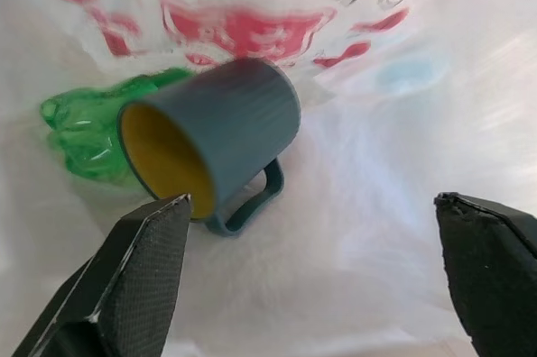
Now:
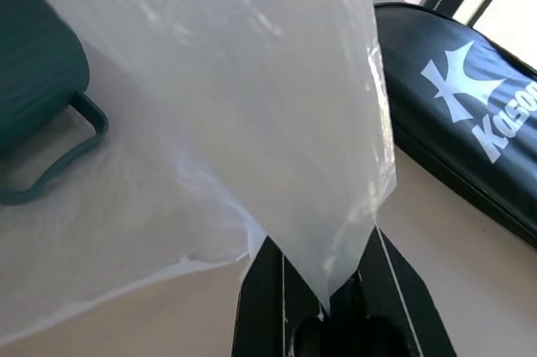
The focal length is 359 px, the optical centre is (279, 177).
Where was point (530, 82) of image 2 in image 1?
out of view
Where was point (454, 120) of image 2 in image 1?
out of view
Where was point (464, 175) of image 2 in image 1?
out of view
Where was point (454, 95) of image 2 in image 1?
out of view
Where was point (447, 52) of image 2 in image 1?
out of view
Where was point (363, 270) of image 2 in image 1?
on the gripper
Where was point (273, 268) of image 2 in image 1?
on the gripper
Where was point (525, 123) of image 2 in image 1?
out of view
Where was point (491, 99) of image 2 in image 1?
out of view
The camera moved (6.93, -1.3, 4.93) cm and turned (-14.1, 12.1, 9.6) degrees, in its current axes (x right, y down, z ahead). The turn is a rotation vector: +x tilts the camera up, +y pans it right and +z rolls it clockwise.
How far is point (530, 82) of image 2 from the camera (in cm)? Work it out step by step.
Same point in image 1: out of view, so can't triangulate
Estimated depth ≈ 36.7 cm
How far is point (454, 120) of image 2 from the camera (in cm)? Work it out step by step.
Same point in image 1: out of view, so can't triangulate
Estimated depth ≈ 28.9 cm
